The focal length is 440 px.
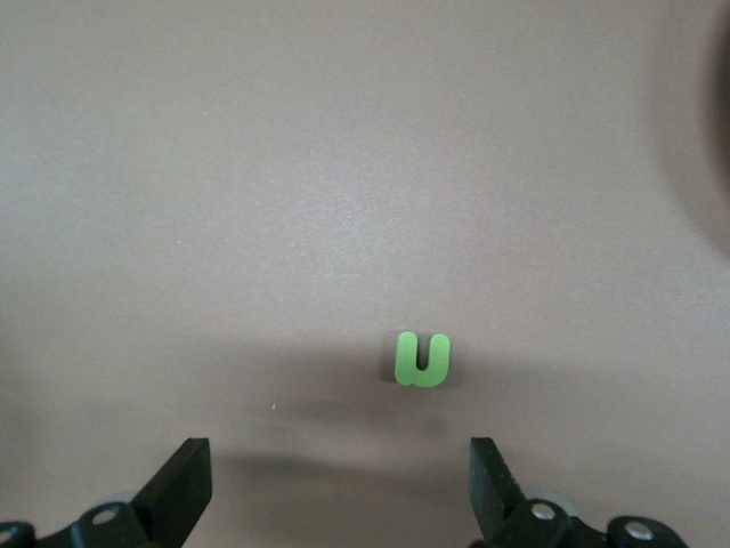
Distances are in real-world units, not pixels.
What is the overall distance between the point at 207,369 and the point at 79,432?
0.066 meters

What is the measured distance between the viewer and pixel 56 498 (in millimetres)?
201

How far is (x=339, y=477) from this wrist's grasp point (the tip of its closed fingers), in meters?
0.047

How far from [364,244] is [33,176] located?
6.29 inches

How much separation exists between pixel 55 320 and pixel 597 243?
0.838 ft

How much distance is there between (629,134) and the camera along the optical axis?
0.208 meters

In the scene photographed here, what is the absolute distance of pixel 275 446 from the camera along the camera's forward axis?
20.2 centimetres

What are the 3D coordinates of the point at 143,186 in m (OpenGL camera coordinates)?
(-0.106, 0.043, -0.207)

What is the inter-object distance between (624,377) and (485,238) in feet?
0.299

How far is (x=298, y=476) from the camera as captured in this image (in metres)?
0.201

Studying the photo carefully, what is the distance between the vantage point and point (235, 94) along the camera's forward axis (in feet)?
0.684

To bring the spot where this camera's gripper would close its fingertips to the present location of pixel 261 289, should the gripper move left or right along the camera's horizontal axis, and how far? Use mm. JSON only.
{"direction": "left", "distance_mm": 39}

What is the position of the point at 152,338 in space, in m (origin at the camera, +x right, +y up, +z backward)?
(-0.100, -0.028, -0.204)

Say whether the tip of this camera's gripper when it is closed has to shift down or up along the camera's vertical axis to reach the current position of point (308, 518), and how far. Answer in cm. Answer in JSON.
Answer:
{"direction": "down", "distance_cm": 4.7}

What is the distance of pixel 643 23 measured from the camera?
0.210 m

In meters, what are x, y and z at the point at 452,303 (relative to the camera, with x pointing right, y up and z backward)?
(0.039, -0.011, -0.205)

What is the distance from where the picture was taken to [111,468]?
0.201 m

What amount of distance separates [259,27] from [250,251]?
0.353 ft

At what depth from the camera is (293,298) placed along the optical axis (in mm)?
205

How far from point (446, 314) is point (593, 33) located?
0.499 feet

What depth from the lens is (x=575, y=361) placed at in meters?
0.204

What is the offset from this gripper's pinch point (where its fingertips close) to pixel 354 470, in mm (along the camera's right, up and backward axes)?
(4, -25, -37)
